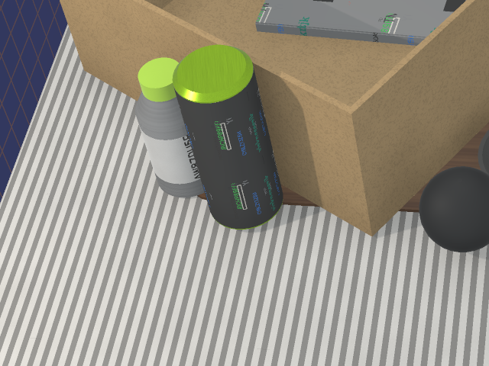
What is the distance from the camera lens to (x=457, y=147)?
101.6cm

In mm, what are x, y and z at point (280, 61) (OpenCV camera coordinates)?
(27, -94, 1111)

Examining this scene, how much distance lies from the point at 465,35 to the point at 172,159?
0.220 m

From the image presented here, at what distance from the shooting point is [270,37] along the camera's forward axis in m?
1.131

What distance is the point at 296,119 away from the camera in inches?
37.38

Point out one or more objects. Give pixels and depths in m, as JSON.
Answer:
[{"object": "can", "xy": [228, 136], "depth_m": 0.932}, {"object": "bottle", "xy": [166, 130], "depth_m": 0.985}]

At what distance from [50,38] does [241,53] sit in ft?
3.046

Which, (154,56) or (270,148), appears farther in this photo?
(154,56)

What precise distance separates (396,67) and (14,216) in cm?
31.6

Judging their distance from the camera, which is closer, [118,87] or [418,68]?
[418,68]

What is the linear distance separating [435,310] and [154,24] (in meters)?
0.279

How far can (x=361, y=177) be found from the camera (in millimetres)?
937

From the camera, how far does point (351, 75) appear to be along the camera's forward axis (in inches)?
42.76

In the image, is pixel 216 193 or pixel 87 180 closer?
pixel 216 193

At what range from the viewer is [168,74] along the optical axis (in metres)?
0.975

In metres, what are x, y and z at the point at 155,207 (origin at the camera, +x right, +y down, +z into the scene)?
(-0.064, 0.018, 1.038)

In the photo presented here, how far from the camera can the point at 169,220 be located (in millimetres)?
1027

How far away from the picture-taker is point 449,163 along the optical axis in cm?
101.4
